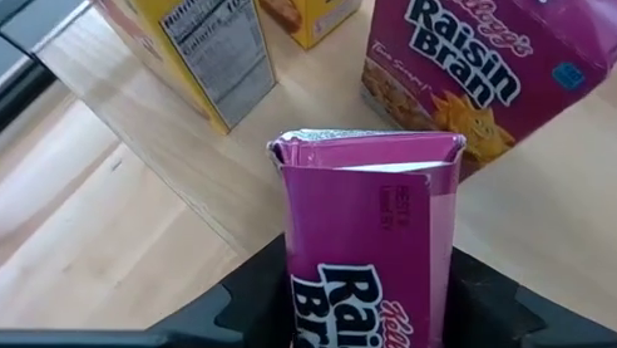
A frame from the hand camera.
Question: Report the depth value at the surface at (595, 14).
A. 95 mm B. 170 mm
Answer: A. 95 mm

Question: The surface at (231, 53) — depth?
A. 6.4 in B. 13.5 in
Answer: A. 6.4 in

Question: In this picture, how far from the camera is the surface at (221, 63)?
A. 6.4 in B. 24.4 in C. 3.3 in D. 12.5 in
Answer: A. 6.4 in

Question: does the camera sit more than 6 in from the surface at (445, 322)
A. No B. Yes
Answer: A. No

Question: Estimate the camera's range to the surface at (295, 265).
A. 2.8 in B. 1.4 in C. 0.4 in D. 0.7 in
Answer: A. 2.8 in

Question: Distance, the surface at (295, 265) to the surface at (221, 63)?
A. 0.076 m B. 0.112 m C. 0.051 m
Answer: B. 0.112 m

